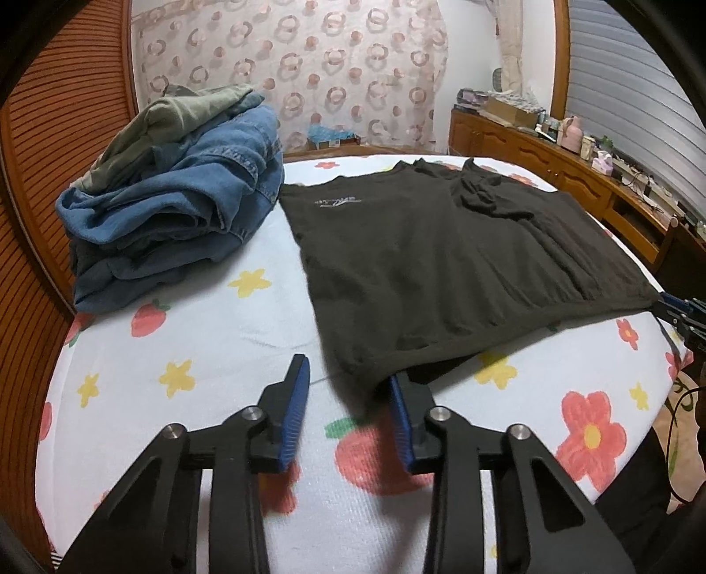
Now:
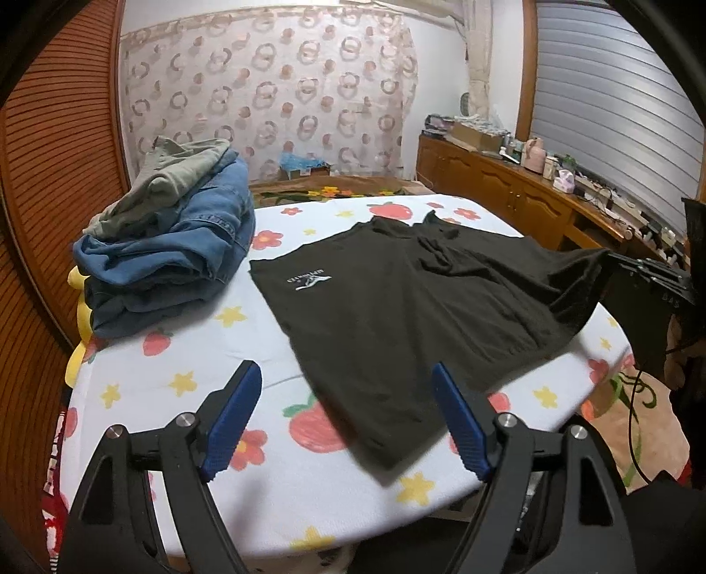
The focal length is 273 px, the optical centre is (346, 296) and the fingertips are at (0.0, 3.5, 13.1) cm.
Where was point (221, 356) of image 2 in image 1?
[234, 338]
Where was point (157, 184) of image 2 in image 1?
[155, 111]
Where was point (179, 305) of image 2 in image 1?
[181, 269]
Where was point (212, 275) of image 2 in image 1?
[224, 225]
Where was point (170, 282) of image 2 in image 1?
[170, 238]
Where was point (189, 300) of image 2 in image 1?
[192, 260]
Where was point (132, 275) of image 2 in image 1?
[118, 228]
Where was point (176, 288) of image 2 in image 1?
[178, 246]
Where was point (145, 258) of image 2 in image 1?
[136, 206]
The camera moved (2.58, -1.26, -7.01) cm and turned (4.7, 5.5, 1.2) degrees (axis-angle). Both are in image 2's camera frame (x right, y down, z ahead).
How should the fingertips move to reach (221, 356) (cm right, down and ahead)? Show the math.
In image 1: (234, 338)
Lens distortion: too large to triangulate
Estimated depth ≈ 20.6 cm
Right of the camera ≈ -10.3 cm
Down from the camera ≈ 4.9 cm
Offset = (right, down, depth) - fingertips = (-10.3, 4.9, 20.6) - (0.0, 3.5, 13.1) = (-10.3, 1.4, 7.5) cm
Between the fingers? no
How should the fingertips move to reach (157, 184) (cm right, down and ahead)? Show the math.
In image 1: (155, 111)
Lens distortion: too large to triangulate
Estimated depth ≈ 18.6 cm
Right of the camera ≈ -16.9 cm
Down from the camera ≈ -10.0 cm
Offset = (right, down, depth) - fingertips = (-16.9, -10.0, 18.6) - (0.0, 3.5, 13.1) = (-16.9, -13.5, 5.5) cm
Between the fingers? no
